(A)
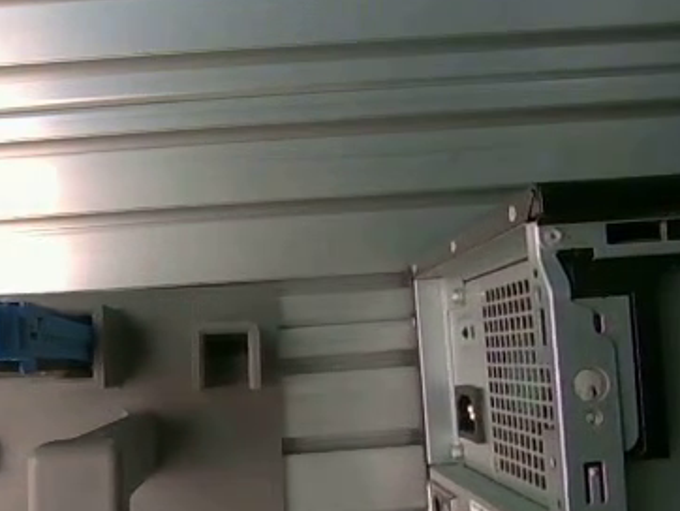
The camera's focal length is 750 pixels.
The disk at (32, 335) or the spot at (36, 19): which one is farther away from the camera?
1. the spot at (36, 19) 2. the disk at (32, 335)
1. the spot at (36, 19)
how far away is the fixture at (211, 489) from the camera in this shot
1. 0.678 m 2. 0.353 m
2. 0.353 m
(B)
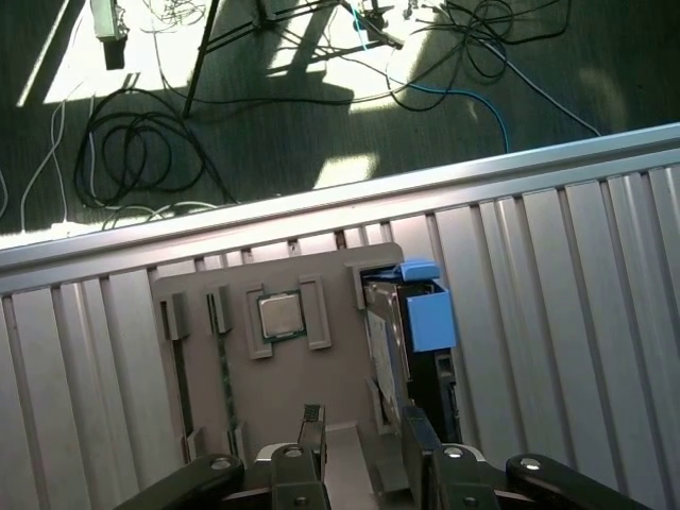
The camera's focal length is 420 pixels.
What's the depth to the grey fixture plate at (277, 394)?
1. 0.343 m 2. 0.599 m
1. 0.343 m
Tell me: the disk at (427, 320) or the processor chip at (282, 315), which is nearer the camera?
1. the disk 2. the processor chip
1. the disk
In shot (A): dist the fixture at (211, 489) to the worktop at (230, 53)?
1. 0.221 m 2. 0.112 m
1. 0.221 m
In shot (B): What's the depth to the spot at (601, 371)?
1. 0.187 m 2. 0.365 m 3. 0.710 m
2. 0.365 m
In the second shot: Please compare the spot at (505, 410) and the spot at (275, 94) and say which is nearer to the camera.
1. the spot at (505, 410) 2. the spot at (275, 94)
1. the spot at (505, 410)
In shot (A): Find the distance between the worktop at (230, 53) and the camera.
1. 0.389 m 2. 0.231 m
1. 0.389 m
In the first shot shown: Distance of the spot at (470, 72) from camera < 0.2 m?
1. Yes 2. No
2. No
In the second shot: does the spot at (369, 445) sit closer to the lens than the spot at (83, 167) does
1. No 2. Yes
2. Yes
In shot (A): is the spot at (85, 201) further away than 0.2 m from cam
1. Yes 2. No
1. Yes
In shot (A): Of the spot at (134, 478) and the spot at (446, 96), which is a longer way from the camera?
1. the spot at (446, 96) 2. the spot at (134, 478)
1. the spot at (446, 96)
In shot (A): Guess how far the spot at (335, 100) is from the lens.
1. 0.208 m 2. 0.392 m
2. 0.392 m
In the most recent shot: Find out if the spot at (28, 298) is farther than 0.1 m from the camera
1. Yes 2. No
1. Yes
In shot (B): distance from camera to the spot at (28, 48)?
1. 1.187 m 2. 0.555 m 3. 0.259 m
1. 1.187 m
